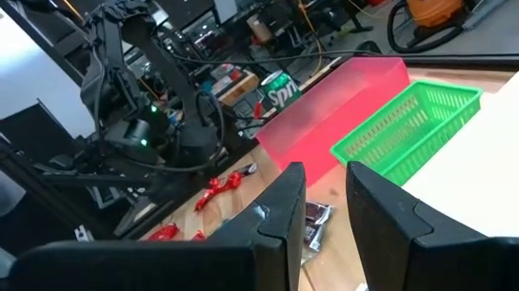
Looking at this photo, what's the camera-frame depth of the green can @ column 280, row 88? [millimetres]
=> around 635 millimetres
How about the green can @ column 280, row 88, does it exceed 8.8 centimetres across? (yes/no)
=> no
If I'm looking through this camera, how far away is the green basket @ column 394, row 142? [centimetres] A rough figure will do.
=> around 41 centimetres
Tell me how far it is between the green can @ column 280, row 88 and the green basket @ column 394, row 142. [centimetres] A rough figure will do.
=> around 30 centimetres
